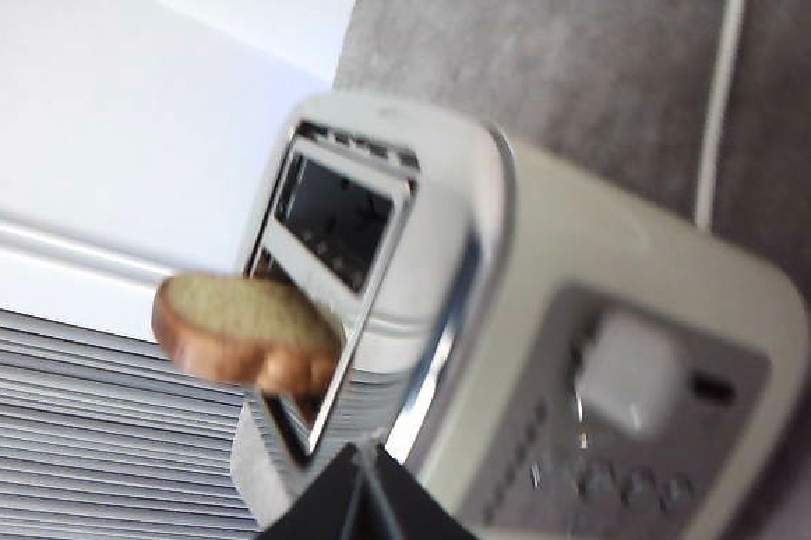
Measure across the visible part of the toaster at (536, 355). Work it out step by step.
Actual size ≈ 20.1 cm
Edges: (302, 291), (784, 423)
Size in the image = √((784 − 302)² + (423 − 291)²) = 500 px
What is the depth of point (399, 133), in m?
0.224
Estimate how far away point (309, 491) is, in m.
0.104
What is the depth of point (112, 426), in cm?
95.7
